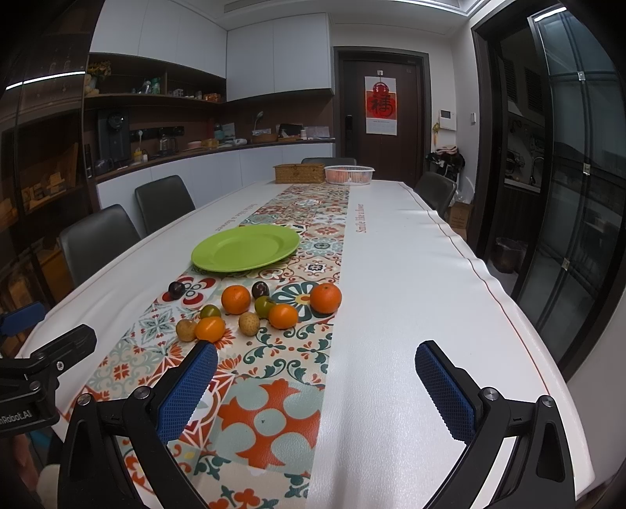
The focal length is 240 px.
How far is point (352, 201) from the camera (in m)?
0.823
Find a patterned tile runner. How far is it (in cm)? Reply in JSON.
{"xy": [244, 449], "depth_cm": 15.0}
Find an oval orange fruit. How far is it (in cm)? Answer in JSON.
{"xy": [235, 297], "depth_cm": 29.3}
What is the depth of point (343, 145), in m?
2.264
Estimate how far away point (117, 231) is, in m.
0.762
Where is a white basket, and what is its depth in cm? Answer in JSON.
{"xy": [344, 175], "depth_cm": 113.4}
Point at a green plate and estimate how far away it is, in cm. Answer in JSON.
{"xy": [244, 248], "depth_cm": 48.1}
